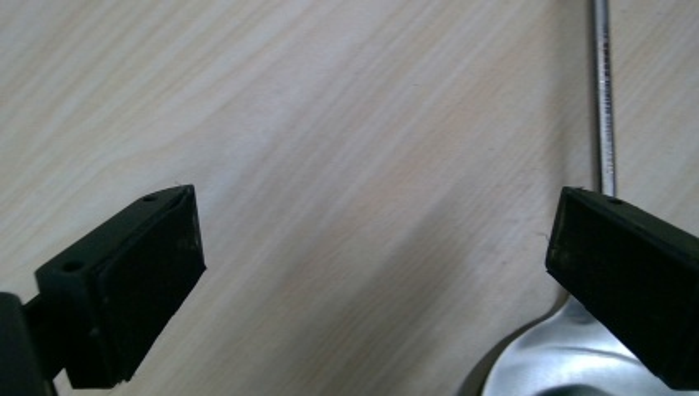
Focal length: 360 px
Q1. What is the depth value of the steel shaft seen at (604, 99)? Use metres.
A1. About 0.143 metres

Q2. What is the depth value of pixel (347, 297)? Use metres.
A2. About 0.132 metres

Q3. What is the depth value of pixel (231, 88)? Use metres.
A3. About 0.142 metres

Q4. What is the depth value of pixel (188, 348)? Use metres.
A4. About 0.129 metres

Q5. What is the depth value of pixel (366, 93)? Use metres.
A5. About 0.143 metres

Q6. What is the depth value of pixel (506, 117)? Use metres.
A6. About 0.142 metres

